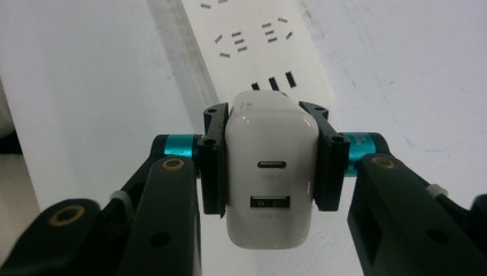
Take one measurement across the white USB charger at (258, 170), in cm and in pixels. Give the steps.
Real span ≈ 3.2 cm
Endpoints: (227, 170), (314, 170)
Span in the image = 314 − 227 = 87 px
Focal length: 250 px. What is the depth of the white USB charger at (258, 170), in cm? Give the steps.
Depth = focal length × real span / span in the image = 250 × 3.2 / 87 = 9.2 cm
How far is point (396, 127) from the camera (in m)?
0.23
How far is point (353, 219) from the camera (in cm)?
8.0
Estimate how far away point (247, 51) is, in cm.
19.0
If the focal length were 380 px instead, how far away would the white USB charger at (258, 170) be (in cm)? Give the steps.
Depth = focal length × real span / span in the image = 380 × 3.2 / 87 = 14.0 cm
